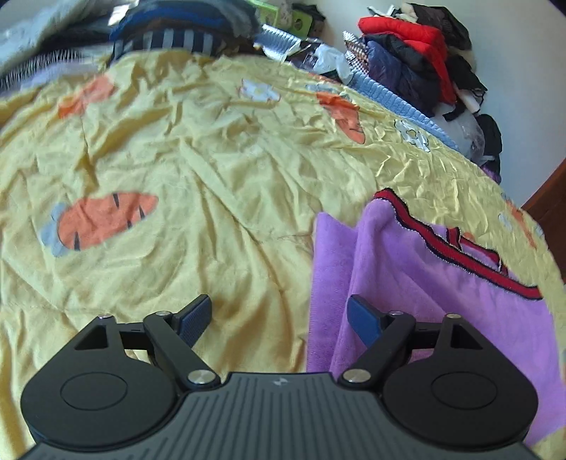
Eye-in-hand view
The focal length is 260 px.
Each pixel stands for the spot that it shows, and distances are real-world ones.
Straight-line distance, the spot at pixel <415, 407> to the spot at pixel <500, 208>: 63.3 cm.
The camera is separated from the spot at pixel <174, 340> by 7.5 cm.
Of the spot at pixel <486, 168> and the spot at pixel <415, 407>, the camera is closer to the spot at pixel <415, 407>.
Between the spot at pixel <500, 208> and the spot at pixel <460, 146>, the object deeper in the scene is the spot at pixel <460, 146>.
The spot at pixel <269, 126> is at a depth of 29.2 cm.
